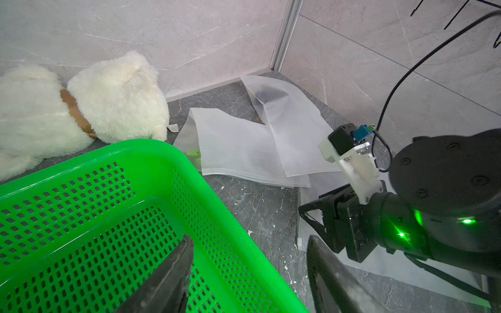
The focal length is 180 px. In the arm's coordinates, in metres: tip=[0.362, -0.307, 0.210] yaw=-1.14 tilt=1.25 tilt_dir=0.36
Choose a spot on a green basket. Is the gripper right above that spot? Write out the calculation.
Green basket: at (98, 216)
Where the gripper would land: (220, 297)
Error right in the image ≈ -0.179 m
Error up in the image ≈ 0.078 m
Image right, in the arm's axes = (cos(yaw), sin(yaw)) = (cos(-1.14), sin(-1.14)) = (0.418, -0.909)
Image up, in the arm's axes = (-sin(yaw), cos(yaw)) = (0.909, 0.418)
Move = error right × image right + error up × image up = -0.179 × (0.418, -0.909) + 0.078 × (0.909, 0.418) = (-0.004, 0.195) m
New position = tip + move = (0.362, -0.307) + (-0.004, 0.195) = (0.358, -0.112) m
Distance to move = √((-0.004)² + 0.195²) = 0.195 m
Lined up (within 0.02 m)? 0.195 ≥ 0.02, so no
